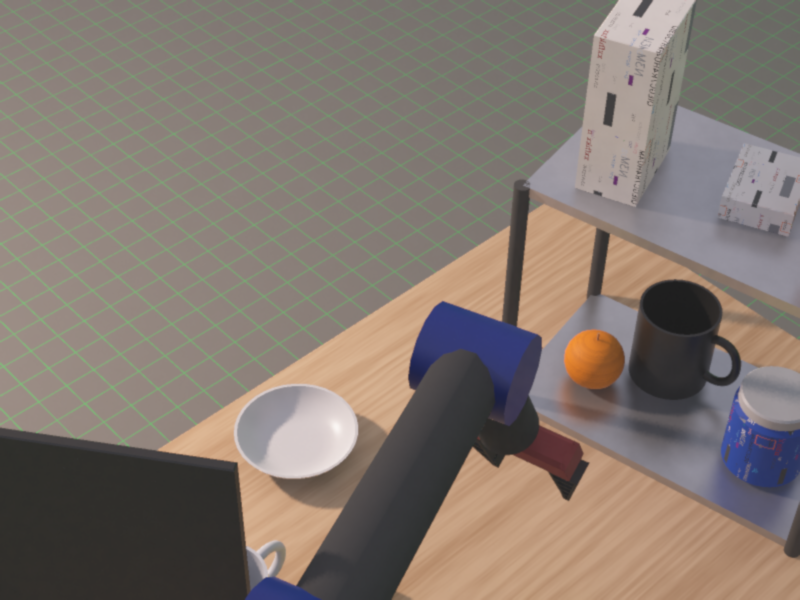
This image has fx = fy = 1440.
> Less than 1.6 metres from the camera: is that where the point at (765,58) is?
No.
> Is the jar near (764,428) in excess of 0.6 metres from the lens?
Yes.
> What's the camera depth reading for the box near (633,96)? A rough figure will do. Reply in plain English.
I'd estimate 1.3 metres.
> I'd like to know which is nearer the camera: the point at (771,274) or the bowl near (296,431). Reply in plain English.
The point at (771,274) is nearer.
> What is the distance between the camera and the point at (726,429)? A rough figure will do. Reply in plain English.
The point at (726,429) sits about 1.5 metres away.
